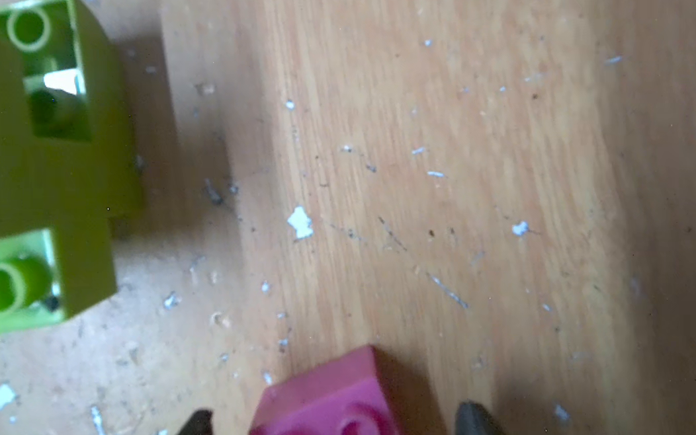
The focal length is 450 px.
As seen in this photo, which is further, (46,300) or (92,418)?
(92,418)

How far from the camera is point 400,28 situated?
4.37 inches

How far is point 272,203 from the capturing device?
0.375ft

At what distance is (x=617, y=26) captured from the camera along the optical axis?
11.3 centimetres

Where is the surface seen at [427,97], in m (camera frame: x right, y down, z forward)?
(0.020, -0.029, 0.113)

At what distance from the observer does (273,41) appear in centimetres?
11.0

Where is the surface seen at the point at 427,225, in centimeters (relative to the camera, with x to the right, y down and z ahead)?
(2.0, 0.1, 11.6)

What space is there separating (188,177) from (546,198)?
0.302 feet

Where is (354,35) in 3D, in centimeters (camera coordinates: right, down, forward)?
(0.2, -4.4, 11.1)

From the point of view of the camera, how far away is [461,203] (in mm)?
116

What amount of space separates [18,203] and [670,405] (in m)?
0.15

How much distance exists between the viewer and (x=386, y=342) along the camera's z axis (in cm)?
11.9

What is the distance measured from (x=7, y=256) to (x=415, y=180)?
0.287 ft

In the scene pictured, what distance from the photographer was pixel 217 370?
118mm

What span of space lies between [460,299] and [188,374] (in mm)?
73

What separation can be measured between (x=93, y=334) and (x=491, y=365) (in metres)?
0.10

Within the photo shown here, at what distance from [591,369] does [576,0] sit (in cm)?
8.8

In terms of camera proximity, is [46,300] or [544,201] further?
[544,201]

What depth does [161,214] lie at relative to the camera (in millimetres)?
113

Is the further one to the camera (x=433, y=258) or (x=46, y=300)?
(x=433, y=258)

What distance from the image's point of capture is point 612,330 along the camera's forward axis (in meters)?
0.12
